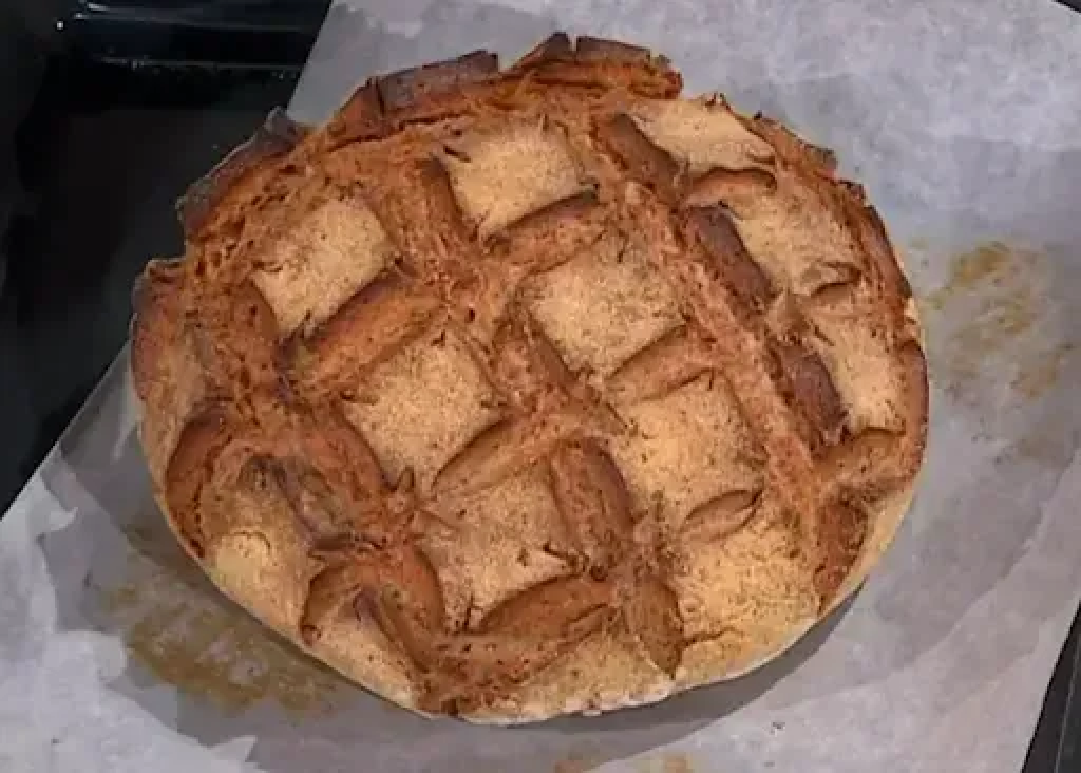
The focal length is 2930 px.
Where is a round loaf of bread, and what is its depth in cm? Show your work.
Pixel: (533, 383)
Endpoints: (134, 370), (925, 396)
Size in the image = √((925 - 134)² + (396 - 370)²) = 791 px
Actual size ≈ 24.5 cm
Depth = focal length × actual size / size in the image = 2930 × 24.5 / 791 = 90.8 cm
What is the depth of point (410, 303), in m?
0.90
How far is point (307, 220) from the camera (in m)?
0.93
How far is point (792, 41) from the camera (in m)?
1.09
